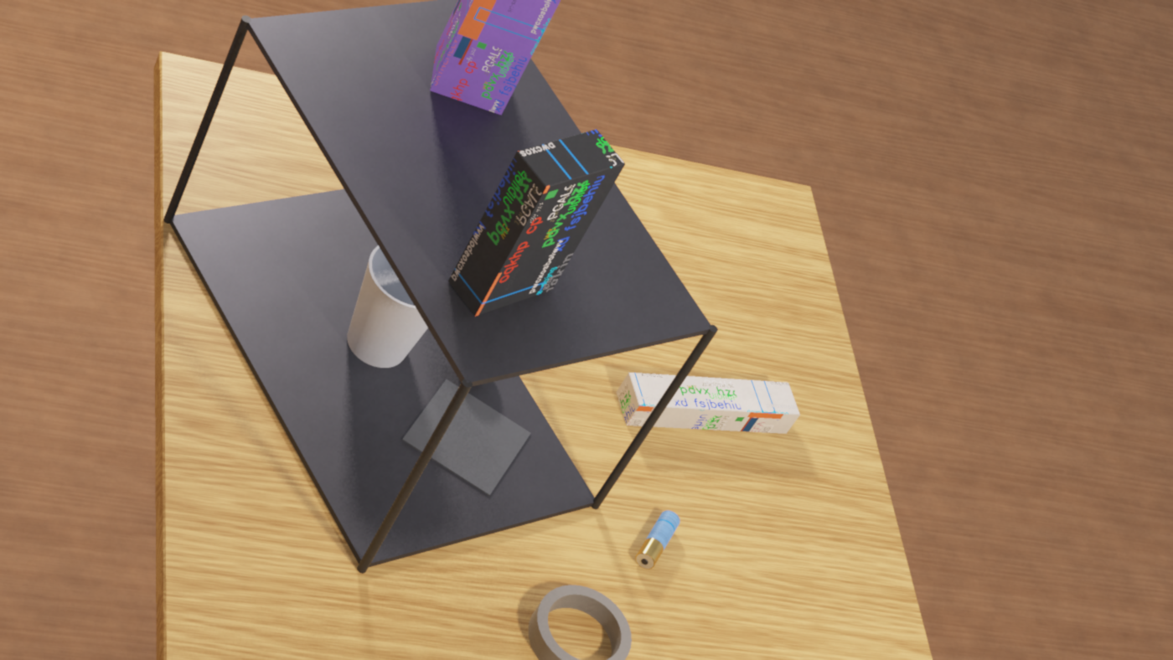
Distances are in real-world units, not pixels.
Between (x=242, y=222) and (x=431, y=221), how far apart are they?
1.222 feet

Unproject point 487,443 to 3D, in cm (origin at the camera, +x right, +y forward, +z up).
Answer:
(-10.0, 230.1, -11.4)

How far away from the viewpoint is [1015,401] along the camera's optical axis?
394.3cm

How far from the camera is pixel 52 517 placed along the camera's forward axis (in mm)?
3012

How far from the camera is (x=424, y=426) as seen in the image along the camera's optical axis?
228.2 centimetres

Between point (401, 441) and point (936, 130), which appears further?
point (936, 130)

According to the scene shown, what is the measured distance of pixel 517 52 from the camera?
2142 millimetres

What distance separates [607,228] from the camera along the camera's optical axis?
7.069 feet

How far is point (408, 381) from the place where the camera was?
231.6 centimetres

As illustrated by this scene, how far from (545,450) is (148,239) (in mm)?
1256

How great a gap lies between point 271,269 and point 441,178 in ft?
1.019

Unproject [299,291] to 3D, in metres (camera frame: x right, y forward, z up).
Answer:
(-0.294, 2.337, 0.040)

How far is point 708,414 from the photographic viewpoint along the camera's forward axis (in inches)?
95.55

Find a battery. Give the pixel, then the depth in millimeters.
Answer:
(657, 539), 2291 millimeters

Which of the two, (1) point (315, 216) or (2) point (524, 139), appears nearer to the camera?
(2) point (524, 139)

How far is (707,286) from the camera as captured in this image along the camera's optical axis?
2.602m

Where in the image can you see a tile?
(469, 439)

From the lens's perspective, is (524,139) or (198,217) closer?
(524,139)

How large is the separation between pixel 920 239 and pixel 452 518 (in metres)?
2.076
